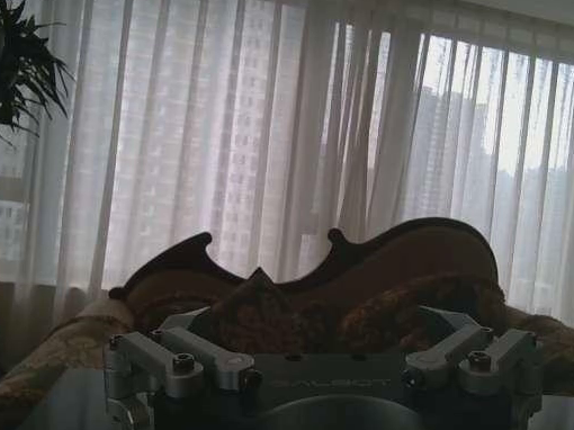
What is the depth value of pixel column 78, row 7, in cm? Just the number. 224.0
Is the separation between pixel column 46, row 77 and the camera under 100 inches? yep
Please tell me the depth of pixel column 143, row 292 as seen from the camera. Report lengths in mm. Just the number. 1674
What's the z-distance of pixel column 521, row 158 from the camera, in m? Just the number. 2.682
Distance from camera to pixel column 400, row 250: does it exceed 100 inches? nope
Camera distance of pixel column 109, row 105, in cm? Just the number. 226.8
